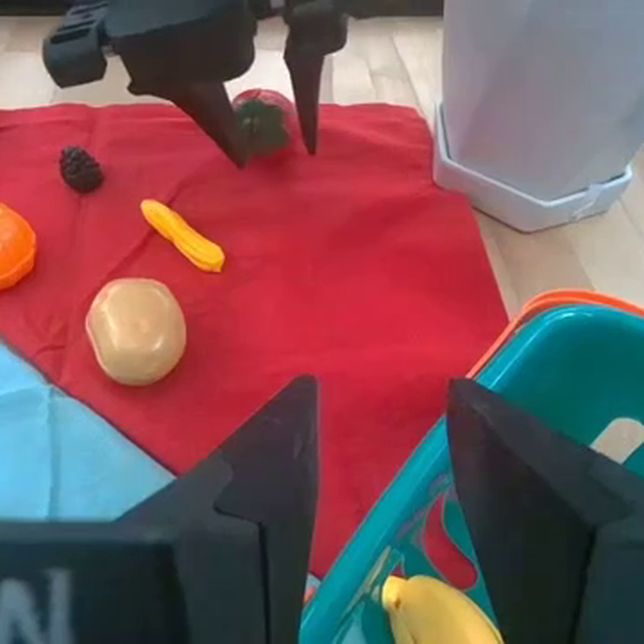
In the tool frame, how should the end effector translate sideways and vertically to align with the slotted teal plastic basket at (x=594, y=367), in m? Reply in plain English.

The in-plane displacement from the gripper axis to the slotted teal plastic basket at (x=594, y=367) amounts to 0.089 m right and 0.034 m down.

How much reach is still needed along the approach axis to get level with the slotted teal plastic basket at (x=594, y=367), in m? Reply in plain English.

In the gripper's forward direction, the gap from the tips to the slotted teal plastic basket at (x=594, y=367) measures 0.095 m.

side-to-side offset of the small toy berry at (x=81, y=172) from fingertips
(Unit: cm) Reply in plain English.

With respect to the gripper tips, the lateral displacement of the small toy berry at (x=81, y=172) is 15.2 cm left.

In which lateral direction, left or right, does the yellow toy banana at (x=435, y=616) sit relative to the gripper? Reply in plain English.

The yellow toy banana at (x=435, y=616) lies to the gripper's right.

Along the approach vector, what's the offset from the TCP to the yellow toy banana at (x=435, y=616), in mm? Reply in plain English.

The approach depth from the fingertips to the yellow toy banana at (x=435, y=616) is about 53 mm.

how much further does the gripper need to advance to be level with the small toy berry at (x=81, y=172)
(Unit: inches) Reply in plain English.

The along-axis distance from the fingertips to the small toy berry at (x=81, y=172) works out to 10.0 in.

